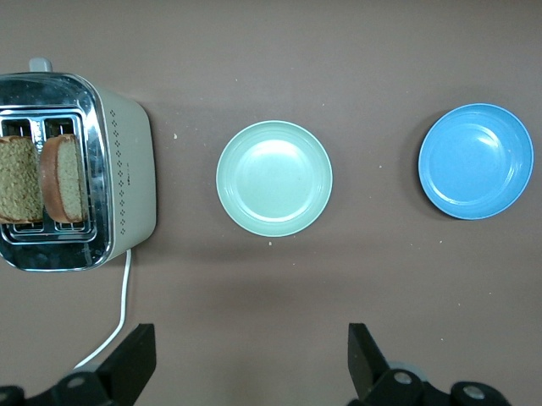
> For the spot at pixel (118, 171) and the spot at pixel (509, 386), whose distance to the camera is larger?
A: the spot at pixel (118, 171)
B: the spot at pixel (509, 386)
B
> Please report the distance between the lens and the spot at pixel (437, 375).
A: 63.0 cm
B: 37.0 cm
A
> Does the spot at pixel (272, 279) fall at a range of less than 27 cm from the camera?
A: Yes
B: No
B
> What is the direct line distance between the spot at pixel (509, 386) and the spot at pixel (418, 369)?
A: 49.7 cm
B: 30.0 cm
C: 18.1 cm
C
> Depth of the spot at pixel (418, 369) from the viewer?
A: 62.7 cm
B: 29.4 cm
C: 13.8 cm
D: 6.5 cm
A
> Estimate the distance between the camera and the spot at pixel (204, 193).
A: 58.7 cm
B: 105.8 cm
A
